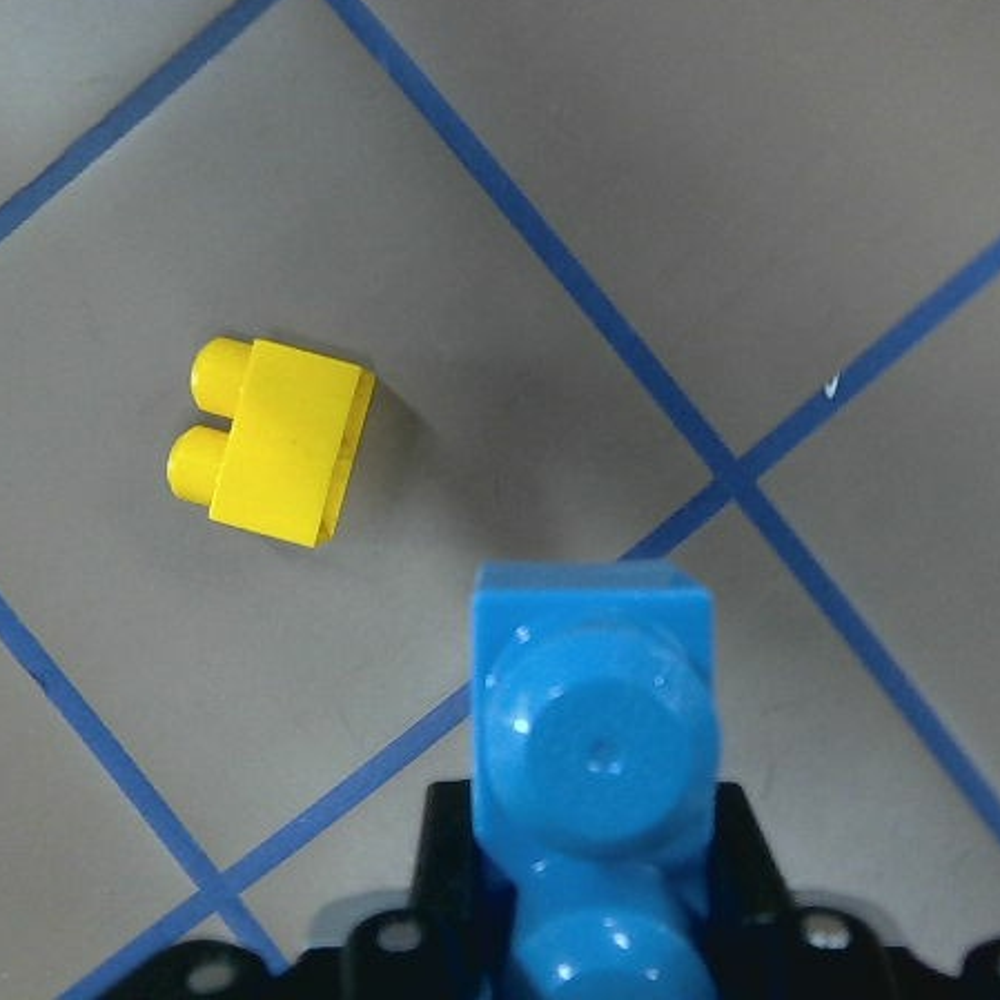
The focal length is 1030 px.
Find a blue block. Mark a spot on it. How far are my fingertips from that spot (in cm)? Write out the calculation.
Where the fingertips would meet: at (595, 838), depth ≈ 16.0 cm
Blue block: at (591, 687), depth ≈ 13.2 cm
Ahead = object depth − fingertip depth = 13.2 − 16.0 = -2.8 cm
Right of the fingertips ≈ -0.3 cm
Down from the fingertips ≈ -3.0 cm
Straight-line distance = √(ahead² + right² + down²) = √((-2.8)² + (-0.3)² + (-3.0)²) = 4.1 cm
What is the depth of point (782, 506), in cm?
38.7
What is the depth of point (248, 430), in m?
0.343
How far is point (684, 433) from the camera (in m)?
0.385
